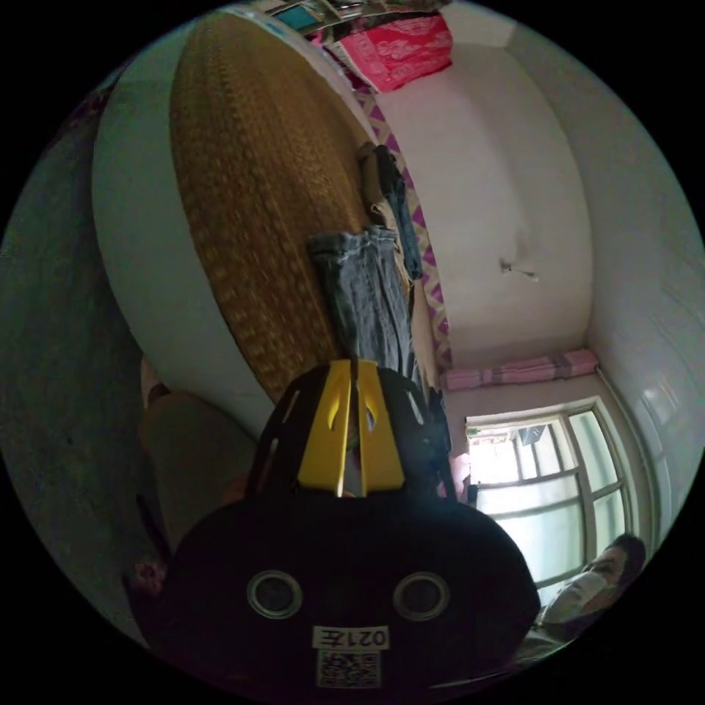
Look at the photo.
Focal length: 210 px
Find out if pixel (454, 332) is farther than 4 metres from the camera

Nope

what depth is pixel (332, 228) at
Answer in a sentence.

Pixel (332, 228) has a depth from the camera of 0.24 metres.

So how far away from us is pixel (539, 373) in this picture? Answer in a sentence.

From where the picture was taken, pixel (539, 373) is about 1.77 metres away.

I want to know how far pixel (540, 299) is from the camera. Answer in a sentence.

From the lens, pixel (540, 299) is about 1.66 metres away.

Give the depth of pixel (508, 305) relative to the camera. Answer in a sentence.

The scene depth at pixel (508, 305) is 1.85 metres.

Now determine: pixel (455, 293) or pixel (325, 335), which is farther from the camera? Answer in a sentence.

When pixel (455, 293) and pixel (325, 335) are compared by camera distance, the farther is pixel (455, 293).

